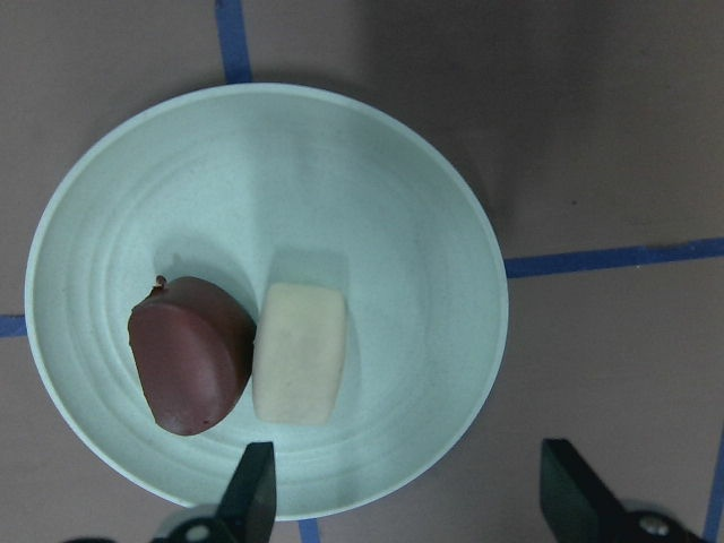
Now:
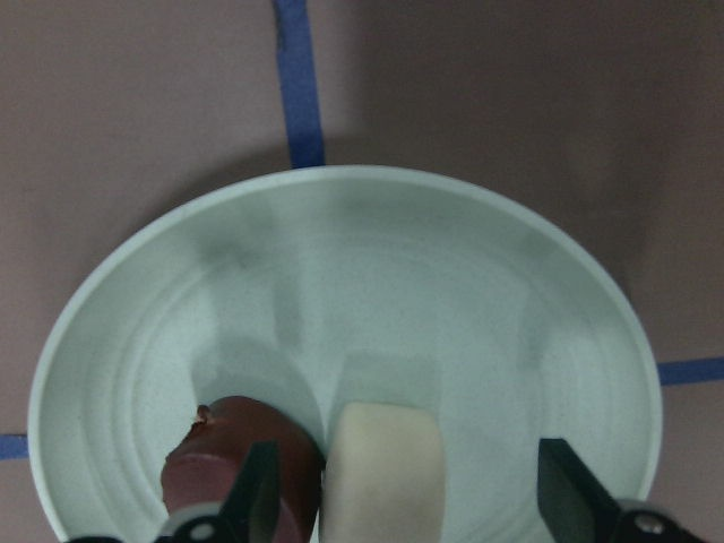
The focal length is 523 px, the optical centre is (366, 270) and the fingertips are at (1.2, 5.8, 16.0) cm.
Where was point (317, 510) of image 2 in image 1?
[250, 362]
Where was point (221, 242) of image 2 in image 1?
[174, 149]
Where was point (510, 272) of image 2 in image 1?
[396, 179]
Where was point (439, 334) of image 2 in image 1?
[345, 229]
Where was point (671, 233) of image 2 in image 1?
[515, 152]
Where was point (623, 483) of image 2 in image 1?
[488, 346]
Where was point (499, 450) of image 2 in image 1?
[397, 329]
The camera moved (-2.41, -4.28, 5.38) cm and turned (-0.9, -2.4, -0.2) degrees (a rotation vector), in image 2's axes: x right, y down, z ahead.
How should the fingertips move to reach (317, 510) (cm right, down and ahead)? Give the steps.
Same point in image 1: (250, 362)
Lens distortion: small
Corrected for the turn = (250, 362) rotated by (0.9, 2.4, 0.2) degrees = (273, 352)
Parallax in y = 352 - 510 = -158 px
Pixels from centre = 352 - 270 = 82 px
Depth = (focal length * move down - pixels from centre * move ahead) / parallax = (523 * (-4.28) - 82 * 5.38) / (-158) = (-2238.44 - 441.16) / (-158) = -2679.6 / (-158) = 17.0 cm
Right of the camera = (x - centre x) * depth / focal length = (317 - 366) * 17.0 / 523 = -1.6 cm
Down from the camera = (y - centre y) * depth / focal length = (510 - 270) * 17.0 / 523 = 7.8 cm
From the fingertips = (right, down, depth) - fingertips = (-1.6, 7.8, 17.0) - (1.2, 5.8, 16.0) = (-2.8, 2.0, 1.0) cm
Between the fingers? no
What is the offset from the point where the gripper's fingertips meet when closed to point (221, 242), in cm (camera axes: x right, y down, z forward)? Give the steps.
Same point in image 1: (174, 149)
Lens distortion: small
Corrected for the turn = (174, 149) rotated by (0.9, 2.4, 0.2) degrees = (198, 141)
Parallax in y = 141 - 242 = -101 px
Pixels from centre = 141 - 270 = -129 px
Depth = (focal length * move down - pixels from centre * move ahead) / parallax = (523 * (-4.28) - (-129) * 5.38) / (-101) = (-2238.44 - (-694.02)) / (-101) = -1544.42 / (-101) = 15.3 cm
Right of the camera = (x - centre x) * depth / focal length = (221 - 366) * 15.3 / 523 = -4.2 cm
Down from the camera = (y - centre y) * depth / focal length = (242 - 270) * 15.3 / 523 = -0.8 cm
From the fingertips = (right, down, depth) - fingertips = (-4.2, -0.8, 15.3) - (1.2, 5.8, 16.0) = (-5.4, -6.6, -0.7) cm
Between the fingers? no
